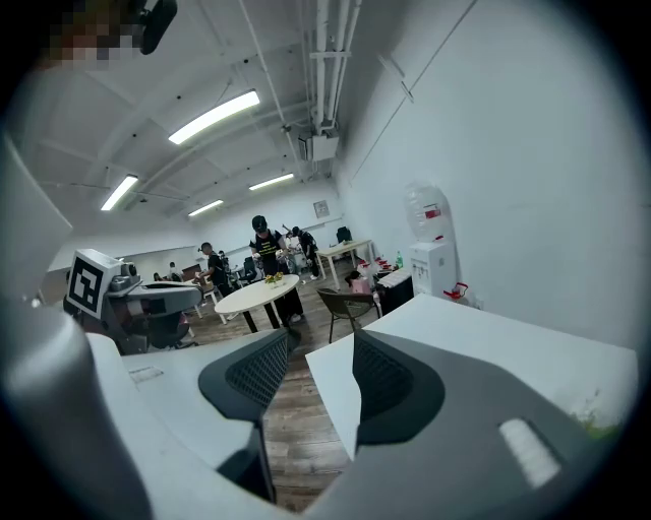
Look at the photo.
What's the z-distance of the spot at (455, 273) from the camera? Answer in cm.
105.2
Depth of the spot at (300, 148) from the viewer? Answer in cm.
271.5
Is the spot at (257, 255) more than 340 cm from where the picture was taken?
No
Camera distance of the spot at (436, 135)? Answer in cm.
80.5
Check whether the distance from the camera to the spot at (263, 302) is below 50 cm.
No
